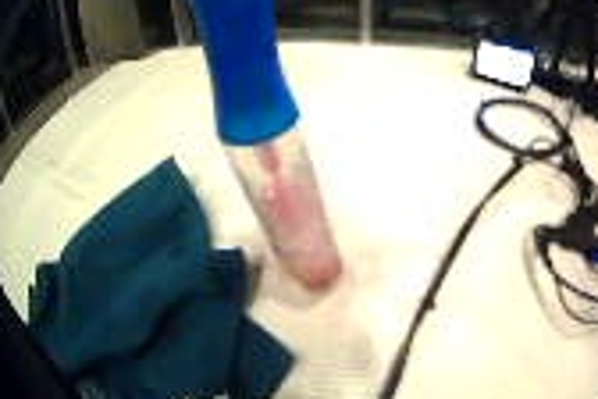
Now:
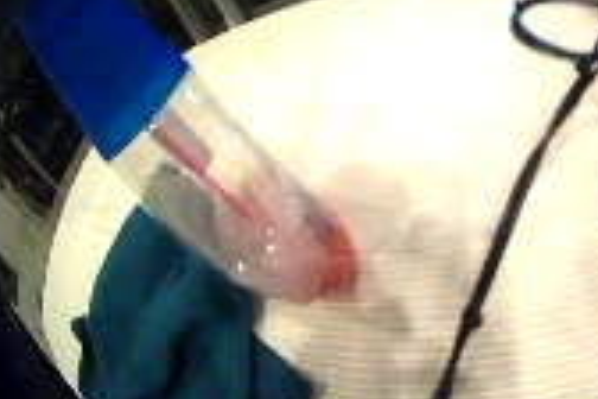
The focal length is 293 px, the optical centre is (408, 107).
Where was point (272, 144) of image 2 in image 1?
hidden
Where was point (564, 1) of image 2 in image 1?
[518, 106]
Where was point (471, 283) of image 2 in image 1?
[420, 293]
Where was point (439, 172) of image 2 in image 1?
[404, 213]
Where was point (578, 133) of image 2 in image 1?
[508, 202]
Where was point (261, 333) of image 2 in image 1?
[250, 316]
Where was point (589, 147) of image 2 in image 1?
[514, 213]
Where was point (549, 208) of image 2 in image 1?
[480, 249]
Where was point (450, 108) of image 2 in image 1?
[417, 169]
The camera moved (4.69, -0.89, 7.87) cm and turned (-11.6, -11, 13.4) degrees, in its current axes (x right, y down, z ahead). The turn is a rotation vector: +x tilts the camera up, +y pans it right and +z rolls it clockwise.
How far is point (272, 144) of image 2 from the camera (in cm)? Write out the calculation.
Same point in image 1: hidden, so can't triangulate
Depth ~ 27.9 cm
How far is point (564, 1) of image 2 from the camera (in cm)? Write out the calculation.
Same point in image 1: (518, 106)
Lens distortion: too large to triangulate
Depth ~ 33.7 cm
